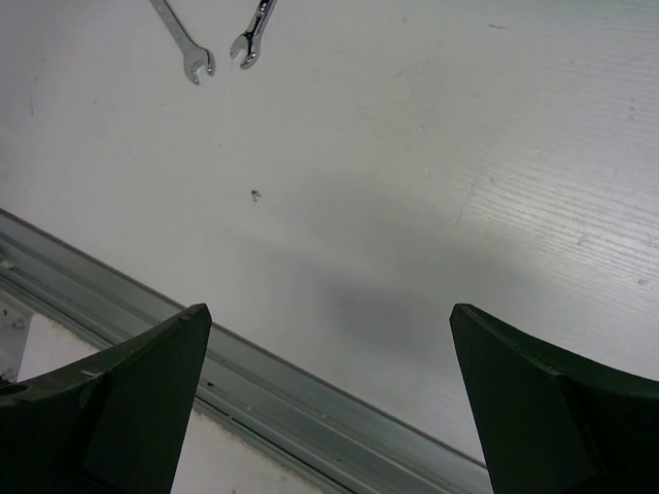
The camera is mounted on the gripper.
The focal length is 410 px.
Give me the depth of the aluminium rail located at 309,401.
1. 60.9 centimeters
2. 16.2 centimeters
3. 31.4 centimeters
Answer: 3. 31.4 centimeters
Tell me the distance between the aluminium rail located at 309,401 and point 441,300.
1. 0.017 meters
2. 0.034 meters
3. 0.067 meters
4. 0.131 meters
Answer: 4. 0.131 meters
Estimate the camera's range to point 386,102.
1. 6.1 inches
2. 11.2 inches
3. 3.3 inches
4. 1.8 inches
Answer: 2. 11.2 inches
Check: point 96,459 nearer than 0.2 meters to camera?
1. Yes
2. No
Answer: 1. Yes
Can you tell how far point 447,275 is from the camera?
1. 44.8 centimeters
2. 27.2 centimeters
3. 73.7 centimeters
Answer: 2. 27.2 centimeters
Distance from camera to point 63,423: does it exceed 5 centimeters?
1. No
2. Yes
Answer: 2. Yes
